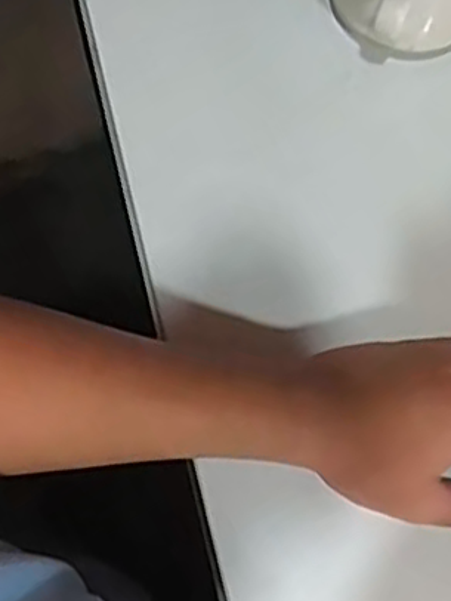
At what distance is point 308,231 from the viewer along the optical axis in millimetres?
492

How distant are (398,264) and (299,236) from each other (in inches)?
2.28

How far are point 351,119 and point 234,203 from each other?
0.09m

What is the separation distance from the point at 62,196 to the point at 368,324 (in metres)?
1.01

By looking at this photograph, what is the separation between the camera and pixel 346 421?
0.40 meters

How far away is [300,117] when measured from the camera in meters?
0.52

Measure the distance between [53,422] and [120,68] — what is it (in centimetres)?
26.2

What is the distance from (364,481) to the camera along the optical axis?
15.86 inches

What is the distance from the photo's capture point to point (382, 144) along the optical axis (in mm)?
505

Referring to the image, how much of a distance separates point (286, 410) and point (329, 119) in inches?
7.81

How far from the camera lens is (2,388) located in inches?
13.17

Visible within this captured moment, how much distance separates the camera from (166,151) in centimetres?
50.8

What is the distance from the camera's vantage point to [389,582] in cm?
41.9

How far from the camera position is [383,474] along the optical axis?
15.74 inches

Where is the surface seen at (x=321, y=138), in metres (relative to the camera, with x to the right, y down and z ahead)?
(0.056, -0.094, 0.510)

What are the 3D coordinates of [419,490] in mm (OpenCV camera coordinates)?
(92, 91, 402)

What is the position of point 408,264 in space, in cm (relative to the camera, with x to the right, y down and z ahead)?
(10.3, -2.0, 48.5)
